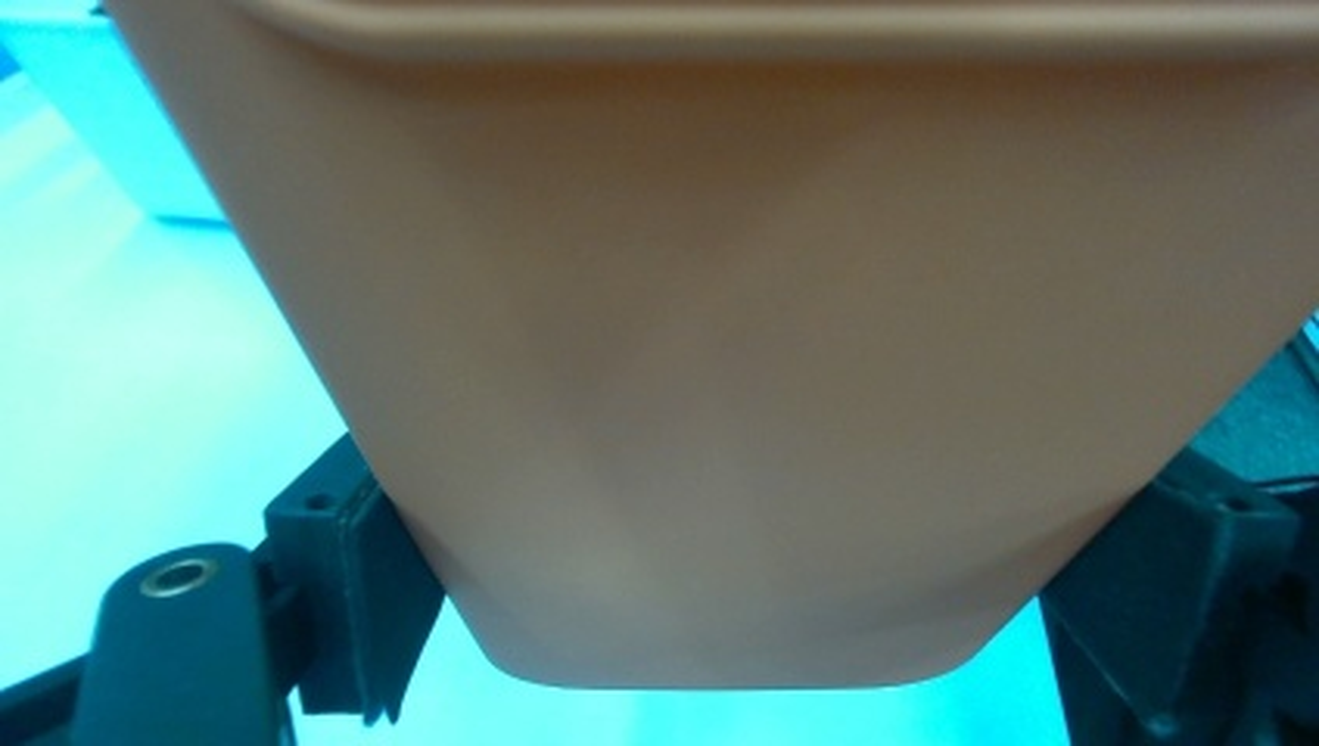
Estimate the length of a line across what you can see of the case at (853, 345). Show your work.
Physical size ≈ 7.0 cm
Edges: (303, 345), (1283, 345)
Apparent size = 1283 − 303 = 980 px
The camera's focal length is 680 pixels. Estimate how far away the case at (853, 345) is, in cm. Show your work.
Distance from the camera = focal length × physical size ÷ apparent size = 680 × 7.0 ÷ 980 = 4.9 cm
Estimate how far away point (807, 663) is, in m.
0.094
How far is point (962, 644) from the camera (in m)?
0.090
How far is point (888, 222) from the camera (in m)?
0.041
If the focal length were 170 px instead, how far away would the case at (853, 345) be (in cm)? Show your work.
Distance from the camera = focal length × physical size ÷ apparent size = 170 × 7.0 ÷ 980 = 1.2 cm
